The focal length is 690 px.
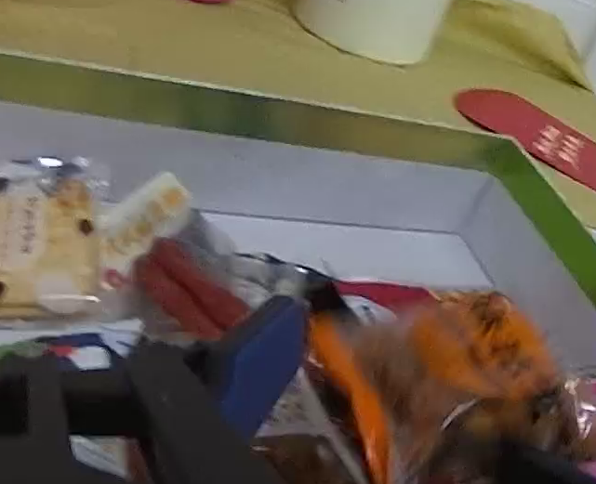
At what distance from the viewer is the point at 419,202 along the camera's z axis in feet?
1.199

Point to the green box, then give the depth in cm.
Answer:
(221, 105), 30.0 cm

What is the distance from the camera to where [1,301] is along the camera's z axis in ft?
0.781

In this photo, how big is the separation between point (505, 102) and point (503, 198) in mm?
259

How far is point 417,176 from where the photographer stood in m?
0.353

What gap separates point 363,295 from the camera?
0.298m

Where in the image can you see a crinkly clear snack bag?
(472, 360)

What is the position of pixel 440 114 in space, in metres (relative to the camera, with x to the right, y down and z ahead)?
(0.112, -0.101, 0.534)

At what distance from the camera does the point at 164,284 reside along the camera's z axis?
0.813 feet

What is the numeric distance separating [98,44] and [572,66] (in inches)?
20.55

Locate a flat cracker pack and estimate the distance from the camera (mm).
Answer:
[21,254], 255 mm

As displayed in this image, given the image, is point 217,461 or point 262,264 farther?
point 262,264

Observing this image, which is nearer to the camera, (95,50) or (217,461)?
(217,461)

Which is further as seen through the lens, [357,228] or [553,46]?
[553,46]

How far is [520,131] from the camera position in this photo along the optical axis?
21.37 inches

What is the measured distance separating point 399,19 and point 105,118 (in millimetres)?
343

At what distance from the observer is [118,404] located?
0.314 feet

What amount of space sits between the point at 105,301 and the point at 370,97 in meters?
0.327

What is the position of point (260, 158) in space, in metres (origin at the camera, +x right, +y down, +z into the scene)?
(-0.018, -0.038, 0.323)

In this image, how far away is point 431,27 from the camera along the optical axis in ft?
1.906
